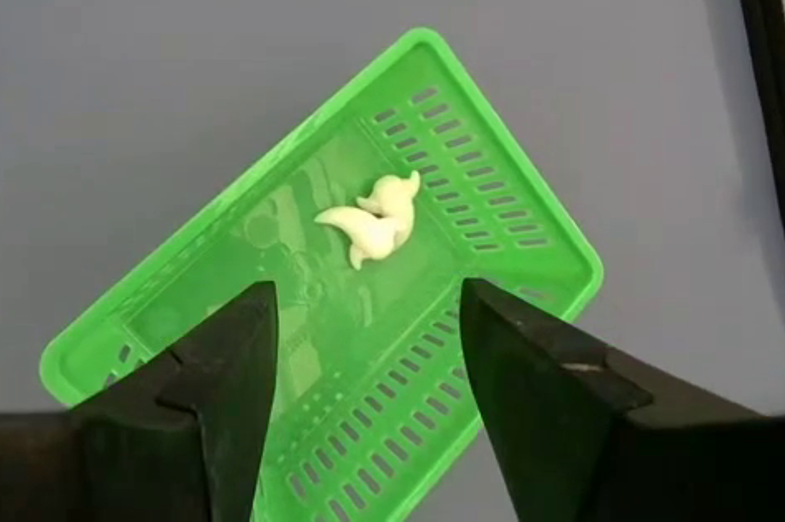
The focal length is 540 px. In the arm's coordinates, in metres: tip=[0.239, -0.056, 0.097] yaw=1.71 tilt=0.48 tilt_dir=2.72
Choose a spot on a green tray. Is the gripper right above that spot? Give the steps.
Green tray: at (375, 420)
Where the gripper would land: (271, 285)
Gap right in the picture: about 0.036 m
Gap up in the picture: about -0.048 m
Picture right, in the arm's axes = (cos(yaw), sin(yaw)) = (cos(1.71), sin(1.71)) = (-0.139, 0.990)
Picture up, in the arm's axes = (-sin(yaw), cos(yaw)) = (-0.990, -0.139)
Move = gap right * picture right + gap up * picture up = 0.036 * (-0.139, 0.990) + (-0.048) * (-0.990, -0.139) = (0.043, 0.042) m
New position = tip + move = (0.239, -0.056) + (0.043, 0.042) = (0.282, -0.014) m
Distance to move = sqrt(0.043^2 + 0.042^2) = 0.060 m
Lined up (within 0.02 m)? 0.060 >= 0.02, so no
